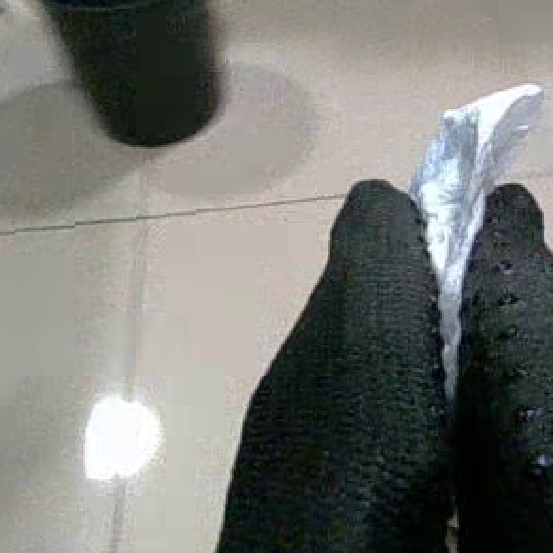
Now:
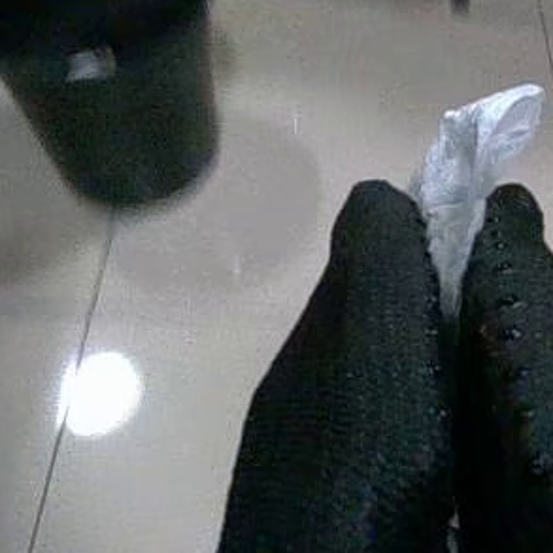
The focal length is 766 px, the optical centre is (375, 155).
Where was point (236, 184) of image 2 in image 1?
[244, 113]
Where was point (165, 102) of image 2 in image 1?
[184, 35]
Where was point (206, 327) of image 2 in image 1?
[238, 217]
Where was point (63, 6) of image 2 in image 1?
out of view
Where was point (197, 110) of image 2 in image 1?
[207, 46]
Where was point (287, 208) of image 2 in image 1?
[289, 125]
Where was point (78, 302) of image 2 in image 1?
[128, 215]
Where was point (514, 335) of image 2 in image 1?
on the gripper
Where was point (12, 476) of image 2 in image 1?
[98, 341]
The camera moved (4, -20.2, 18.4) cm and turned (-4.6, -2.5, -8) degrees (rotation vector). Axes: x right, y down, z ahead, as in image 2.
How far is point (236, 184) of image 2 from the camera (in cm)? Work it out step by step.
Match in image 1: (244, 113)
Lens distortion: small
Corrected for the turn = (244, 113) rotated by (4.6, 2.5, 8) degrees = (289, 36)
Parallax in y = 36 - 184 = -148 px
Pixels from centre = 36 - 155 = -119 px
Depth = (focal length * move down - pixels from centre * move ahead) / parallax = (766 * (-20.2) - (-119) * 18.4) / (-148) = (-15473.2 - (-2189.6)) / (-148) = -13283.6 / (-148) = 89.8 cm
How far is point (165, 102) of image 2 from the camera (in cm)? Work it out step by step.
Match in image 1: (184, 35)
Lens distortion: small
Corrected for the turn = (184, 35) rotated by (4.6, 2.5, 8) degrees = (239, -51)
Parallax in y = -51 - 102 = -153 px
Pixels from centre = -51 - 155 = -206 px
Depth = (focal length * move down - pixels from centre * move ahead) / parallax = (766 * (-20.2) - (-206) * 18.4) / (-153) = (-15473.2 - (-3790.4)) / (-153) = -11682.8 / (-153) = 76.4 cm
